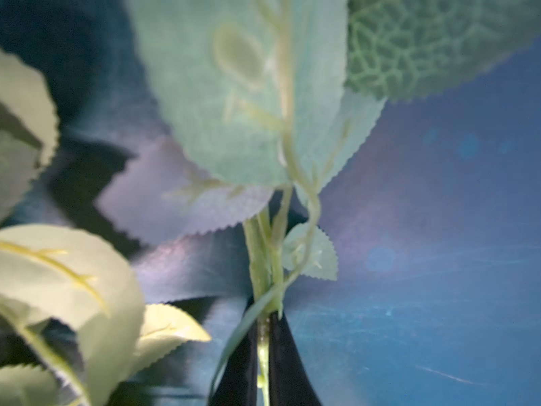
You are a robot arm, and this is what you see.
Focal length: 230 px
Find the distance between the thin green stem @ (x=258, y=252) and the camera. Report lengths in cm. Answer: About 8.1 centimetres
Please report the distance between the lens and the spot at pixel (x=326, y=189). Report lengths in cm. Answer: About 7.7 centimetres
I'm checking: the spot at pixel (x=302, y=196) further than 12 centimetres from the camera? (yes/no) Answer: No
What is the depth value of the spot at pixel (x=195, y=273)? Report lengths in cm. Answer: About 8.4 centimetres
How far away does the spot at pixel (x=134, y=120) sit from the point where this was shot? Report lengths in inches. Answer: About 2.3 inches
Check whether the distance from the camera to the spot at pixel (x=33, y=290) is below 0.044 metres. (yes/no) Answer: No
